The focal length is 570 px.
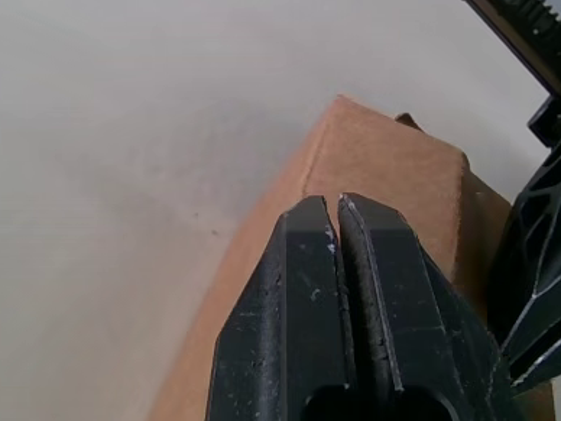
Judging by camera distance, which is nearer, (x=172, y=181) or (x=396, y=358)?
(x=396, y=358)

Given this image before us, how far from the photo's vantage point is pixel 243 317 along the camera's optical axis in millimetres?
68

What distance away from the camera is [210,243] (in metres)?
0.174

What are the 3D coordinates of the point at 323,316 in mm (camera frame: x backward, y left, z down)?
(-65, -5, 12)

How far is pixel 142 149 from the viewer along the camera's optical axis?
182mm

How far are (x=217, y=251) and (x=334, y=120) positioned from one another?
61 millimetres

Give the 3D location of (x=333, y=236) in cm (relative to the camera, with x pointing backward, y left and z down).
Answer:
(-7.8, -0.7, 0.3)

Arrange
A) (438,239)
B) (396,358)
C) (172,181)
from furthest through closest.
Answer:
(172,181) → (438,239) → (396,358)

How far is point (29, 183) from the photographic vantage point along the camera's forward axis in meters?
0.156

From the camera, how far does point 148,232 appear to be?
167 millimetres

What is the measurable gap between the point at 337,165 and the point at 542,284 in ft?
0.152

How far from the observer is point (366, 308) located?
6.8cm

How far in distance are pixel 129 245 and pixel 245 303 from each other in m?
0.098

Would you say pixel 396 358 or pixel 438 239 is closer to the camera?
pixel 396 358

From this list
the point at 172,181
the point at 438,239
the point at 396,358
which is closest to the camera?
the point at 396,358

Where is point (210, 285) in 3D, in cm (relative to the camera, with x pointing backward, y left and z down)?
(-16.6, 2.0, 2.1)

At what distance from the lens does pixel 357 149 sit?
12.6 cm

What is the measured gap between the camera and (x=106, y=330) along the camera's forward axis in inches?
5.65

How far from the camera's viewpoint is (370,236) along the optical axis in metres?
0.076

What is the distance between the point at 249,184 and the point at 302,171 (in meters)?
0.068

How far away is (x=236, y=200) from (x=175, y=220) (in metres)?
0.024
